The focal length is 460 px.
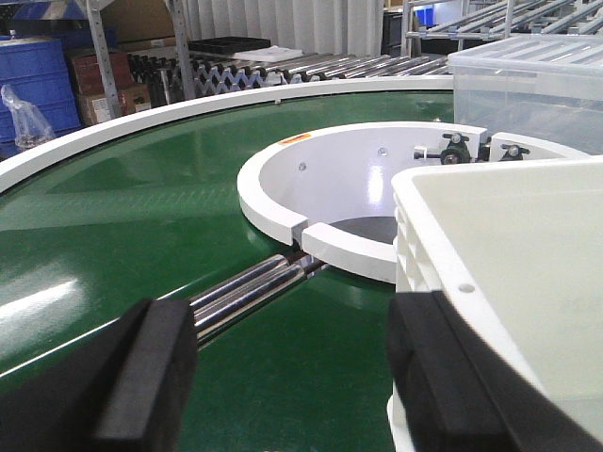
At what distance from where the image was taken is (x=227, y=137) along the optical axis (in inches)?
49.36

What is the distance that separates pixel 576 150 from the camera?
2.796ft

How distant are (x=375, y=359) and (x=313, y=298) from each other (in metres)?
0.123

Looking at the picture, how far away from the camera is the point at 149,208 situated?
2.885 feet

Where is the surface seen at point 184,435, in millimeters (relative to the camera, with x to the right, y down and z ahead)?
(-95, 205, 420)

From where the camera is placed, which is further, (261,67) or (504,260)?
(261,67)

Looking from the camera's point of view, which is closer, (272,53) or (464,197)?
(464,197)

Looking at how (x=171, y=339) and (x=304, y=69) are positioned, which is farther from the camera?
(x=304, y=69)

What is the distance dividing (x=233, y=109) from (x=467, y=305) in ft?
4.671

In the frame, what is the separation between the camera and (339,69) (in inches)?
88.01

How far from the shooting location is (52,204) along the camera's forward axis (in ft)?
3.080

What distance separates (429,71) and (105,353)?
208.7 cm

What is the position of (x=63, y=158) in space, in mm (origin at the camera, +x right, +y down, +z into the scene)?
(-583, -126, 1208)

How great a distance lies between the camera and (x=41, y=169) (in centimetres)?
114.6

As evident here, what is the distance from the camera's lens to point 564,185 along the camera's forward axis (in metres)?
0.324

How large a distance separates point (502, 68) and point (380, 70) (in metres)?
1.195

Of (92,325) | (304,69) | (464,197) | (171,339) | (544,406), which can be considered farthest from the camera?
(304,69)

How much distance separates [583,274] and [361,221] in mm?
763

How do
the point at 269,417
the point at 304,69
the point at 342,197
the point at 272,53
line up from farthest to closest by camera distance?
the point at 272,53 > the point at 304,69 > the point at 342,197 > the point at 269,417

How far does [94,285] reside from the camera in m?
0.651

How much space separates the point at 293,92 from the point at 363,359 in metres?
1.242

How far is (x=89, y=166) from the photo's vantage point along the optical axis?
1.152 m

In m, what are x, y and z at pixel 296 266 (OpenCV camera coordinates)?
(0.009, 0.083, 0.644)
